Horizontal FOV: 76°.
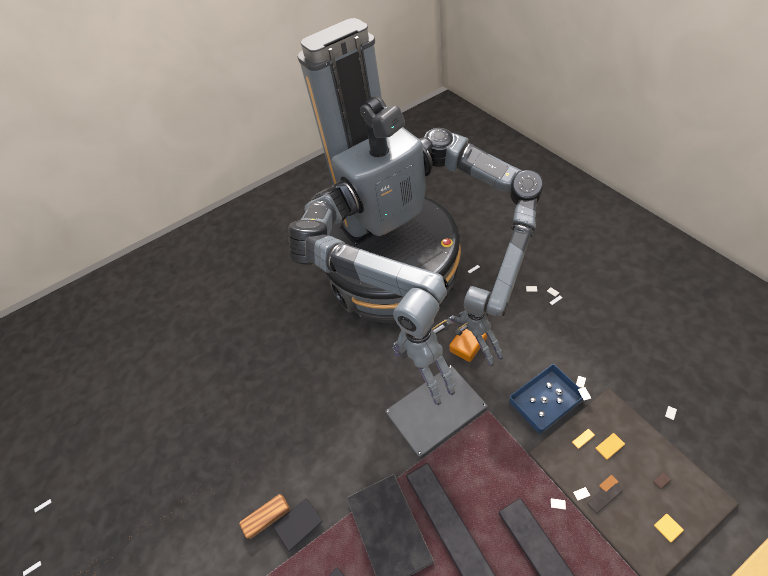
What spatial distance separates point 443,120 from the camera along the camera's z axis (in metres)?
2.97

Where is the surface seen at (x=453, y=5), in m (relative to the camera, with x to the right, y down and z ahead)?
(0.382, -1.555, 2.718)

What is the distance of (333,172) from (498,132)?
54.41 inches

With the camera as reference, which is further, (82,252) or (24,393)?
(82,252)

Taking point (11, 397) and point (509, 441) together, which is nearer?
point (509, 441)

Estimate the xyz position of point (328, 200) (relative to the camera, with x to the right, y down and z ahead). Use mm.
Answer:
(-177, -280, 1579)

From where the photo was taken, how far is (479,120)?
115.12 inches

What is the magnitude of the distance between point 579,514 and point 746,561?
45.9 cm

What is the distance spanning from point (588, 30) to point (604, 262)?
0.99m

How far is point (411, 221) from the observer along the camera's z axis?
211.2 centimetres

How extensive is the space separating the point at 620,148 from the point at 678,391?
3.705ft

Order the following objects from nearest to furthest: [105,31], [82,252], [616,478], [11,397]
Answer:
[616,478] → [105,31] → [11,397] → [82,252]

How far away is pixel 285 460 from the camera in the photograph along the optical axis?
1.81m

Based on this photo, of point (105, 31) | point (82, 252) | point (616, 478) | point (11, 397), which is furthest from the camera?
point (82, 252)

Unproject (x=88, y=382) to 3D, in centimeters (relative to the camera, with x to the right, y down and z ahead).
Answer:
(-127.8, 40.9, 213.7)

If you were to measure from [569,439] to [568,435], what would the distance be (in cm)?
1.4

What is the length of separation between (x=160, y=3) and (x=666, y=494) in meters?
2.63

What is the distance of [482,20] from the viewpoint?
2.59 m

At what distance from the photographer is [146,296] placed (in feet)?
7.88

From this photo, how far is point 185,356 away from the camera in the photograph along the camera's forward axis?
7.069 feet

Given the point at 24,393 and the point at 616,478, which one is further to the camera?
the point at 24,393

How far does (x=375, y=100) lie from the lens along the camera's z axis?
1531 mm

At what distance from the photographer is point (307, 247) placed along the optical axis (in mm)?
1305
